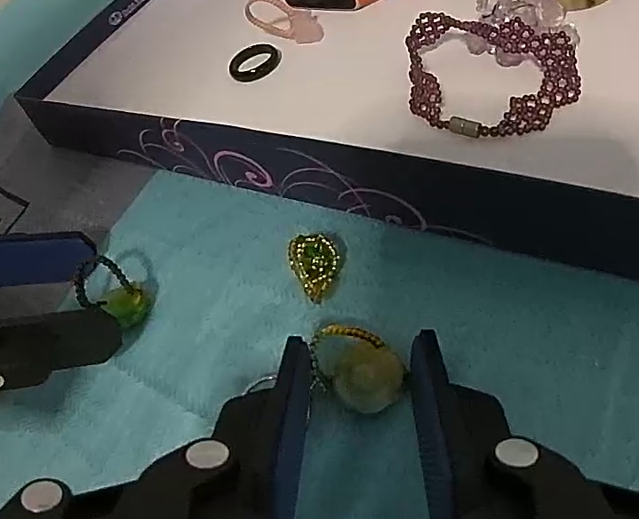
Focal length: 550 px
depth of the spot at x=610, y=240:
4.5 in
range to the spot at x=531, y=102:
6.4 in
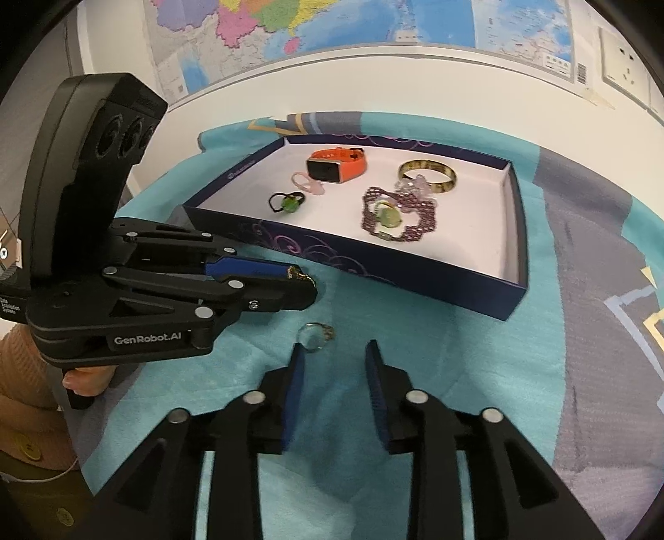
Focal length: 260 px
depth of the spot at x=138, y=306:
2.9 in
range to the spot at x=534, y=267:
5.8 in
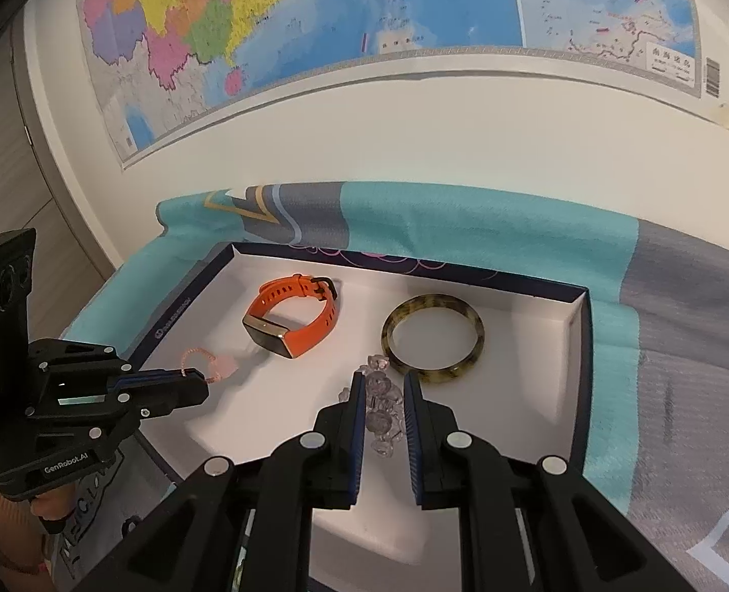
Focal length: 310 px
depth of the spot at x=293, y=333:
7.3 in
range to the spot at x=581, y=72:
4.9 in
